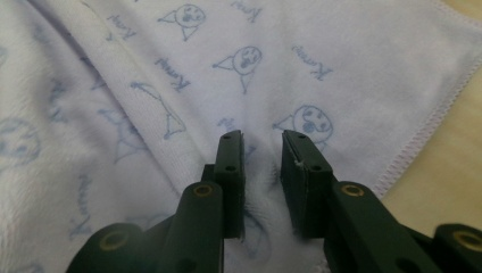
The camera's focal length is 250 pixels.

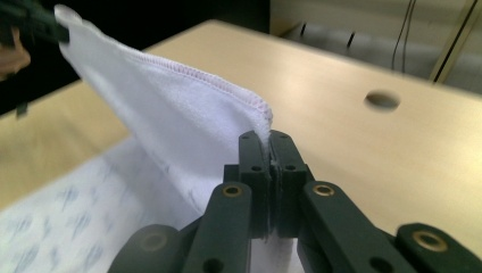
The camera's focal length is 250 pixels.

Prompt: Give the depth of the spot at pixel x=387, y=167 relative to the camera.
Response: That's 30.7 centimeters.

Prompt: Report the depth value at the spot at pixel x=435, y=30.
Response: Somewhere near 118.5 centimeters.

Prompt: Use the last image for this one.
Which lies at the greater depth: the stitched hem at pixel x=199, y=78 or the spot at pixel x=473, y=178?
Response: It's the spot at pixel x=473, y=178.

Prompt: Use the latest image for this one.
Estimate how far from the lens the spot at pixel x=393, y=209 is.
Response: I'd say 26.9 centimeters.

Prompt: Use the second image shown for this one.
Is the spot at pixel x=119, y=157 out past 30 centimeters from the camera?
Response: Yes.

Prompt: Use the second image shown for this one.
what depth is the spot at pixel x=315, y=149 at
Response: Somewhere near 34.3 centimeters.

